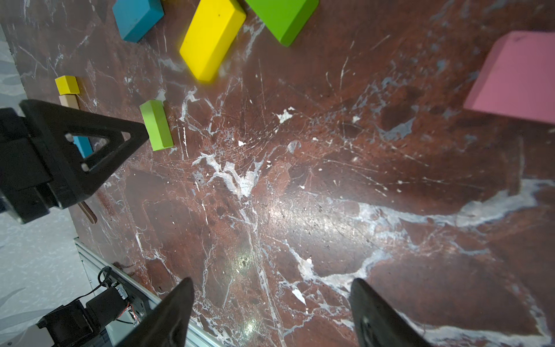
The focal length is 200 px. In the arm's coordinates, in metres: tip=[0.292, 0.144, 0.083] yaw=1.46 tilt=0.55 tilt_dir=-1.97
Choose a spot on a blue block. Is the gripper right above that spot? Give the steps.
Blue block: at (137, 15)
Going straight down, the gripper lands at: (321, 214)
Offset right in the image ≈ -0.184 m
Offset up in the image ≈ 0.155 m
Image right, in the arm's axes = (cos(yaw), sin(yaw)) = (cos(1.46), sin(1.46)) = (0.111, 0.994)
Image up, in the arm's axes = (-sin(yaw), cos(yaw)) = (-0.994, 0.111)
Move = offset right × image right + offset up × image up = -0.184 × (0.111, 0.994) + 0.155 × (-0.994, 0.111) = (-0.174, -0.166) m
New position = tip + move = (0.292, 0.144) + (-0.174, -0.166) = (0.118, -0.022) m
Distance to move = √((-0.174)² + (-0.166)²) = 0.240 m
Lined up (within 0.02 m)? 0.240 ≥ 0.02, so no
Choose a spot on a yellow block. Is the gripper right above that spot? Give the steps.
Yellow block: at (218, 19)
Going straight down, the gripper lands at: (321, 214)
Offset right in the image ≈ -0.082 m
Offset up in the image ≈ 0.134 m
Image right, in the arm's axes = (cos(yaw), sin(yaw)) = (cos(1.46), sin(1.46)) = (0.111, 0.994)
Image up, in the arm's axes = (-sin(yaw), cos(yaw)) = (-0.994, 0.111)
Move = offset right × image right + offset up × image up = -0.082 × (0.111, 0.994) + 0.134 × (-0.994, 0.111) = (-0.142, -0.067) m
New position = tip + move = (0.292, 0.144) + (-0.142, -0.067) = (0.150, 0.077) m
Distance to move = √((-0.142)² + (-0.067)²) = 0.157 m
Lined up (within 0.02 m)? 0.157 ≥ 0.02, so no
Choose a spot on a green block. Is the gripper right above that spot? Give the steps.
Green block: at (153, 112)
Going straight down, the gripper lands at: (321, 214)
Offset right in the image ≈ -0.190 m
Offset up in the image ≈ 0.071 m
Image right, in the arm's axes = (cos(yaw), sin(yaw)) = (cos(1.46), sin(1.46)) = (0.111, 0.994)
Image up, in the arm's axes = (-sin(yaw), cos(yaw)) = (-0.994, 0.111)
Move = offset right × image right + offset up × image up = -0.190 × (0.111, 0.994) + 0.071 × (-0.994, 0.111) = (-0.092, -0.181) m
New position = tip + move = (0.292, 0.144) + (-0.092, -0.181) = (0.200, -0.037) m
Distance to move = √((-0.092)² + (-0.181)²) = 0.203 m
Lined up (within 0.02 m)? 0.203 ≥ 0.02, so no
